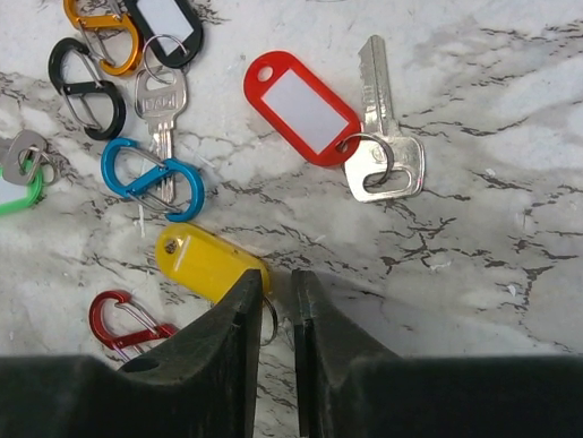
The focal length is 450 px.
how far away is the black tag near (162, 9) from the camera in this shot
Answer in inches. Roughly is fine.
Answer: 7 inches
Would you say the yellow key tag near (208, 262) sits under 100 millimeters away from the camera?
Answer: no
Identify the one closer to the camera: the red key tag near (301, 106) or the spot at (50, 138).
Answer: the red key tag near (301, 106)
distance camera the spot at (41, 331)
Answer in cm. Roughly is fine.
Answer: 20 centimeters
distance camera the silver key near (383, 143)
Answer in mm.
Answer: 139 millimeters
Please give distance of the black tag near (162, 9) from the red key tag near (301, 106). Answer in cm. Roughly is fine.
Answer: 7 centimeters
